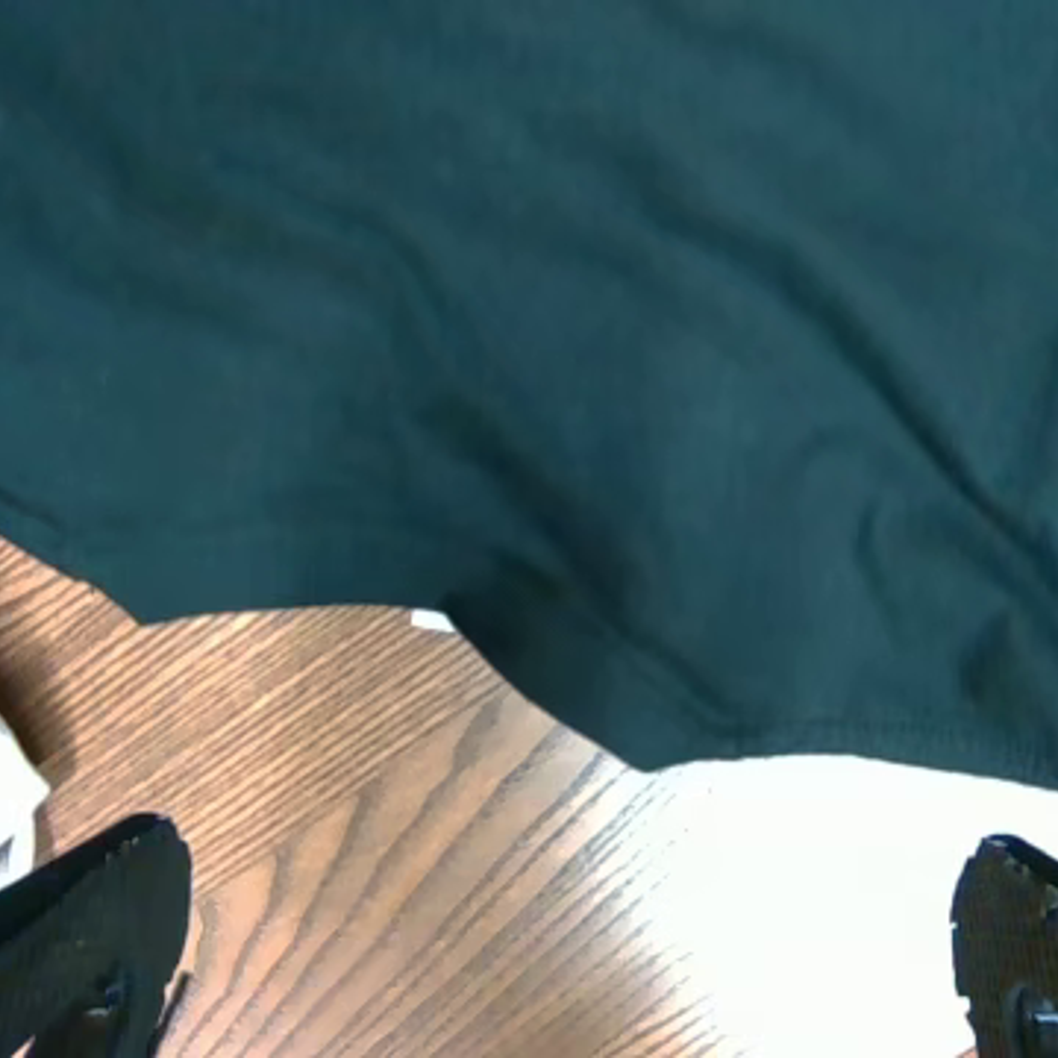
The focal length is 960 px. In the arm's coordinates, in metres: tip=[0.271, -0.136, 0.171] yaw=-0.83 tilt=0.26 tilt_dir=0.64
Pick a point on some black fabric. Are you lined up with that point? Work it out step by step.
Black fabric: at (880, 357)
Going straight down, the gripper lands at: (558, 523)
Gap right in the picture ≈ 0.088 m
Gap up in the picture ≈ 0.048 m
Picture right, in the arm's axes = (cos(yaw), sin(yaw)) = (cos(-0.83), sin(-0.83)) = (0.675, -0.738)
Picture up, in the arm's axes = (-sin(yaw), cos(yaw)) = (0.738, 0.675)
Move = gap right × picture right + gap up × picture up = 0.088 × (0.675, -0.738) + 0.048 × (0.738, 0.675) = (0.095, -0.033) m
Target = tip + move = (0.271, -0.136) + (0.095, -0.033) = (0.366, -0.169) m
Distance to move = √(0.095² + (-0.033)²) = 0.101 m
Lined up (within 0.02 m)? 0.101 ≥ 0.02, so no
